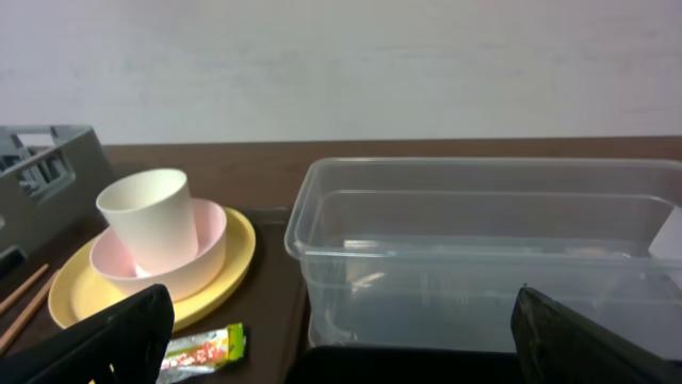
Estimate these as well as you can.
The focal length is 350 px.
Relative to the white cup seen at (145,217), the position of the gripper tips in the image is lower.
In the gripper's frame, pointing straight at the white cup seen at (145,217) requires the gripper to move down.
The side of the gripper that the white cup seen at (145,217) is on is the left.
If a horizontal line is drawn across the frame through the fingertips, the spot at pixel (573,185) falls above it.
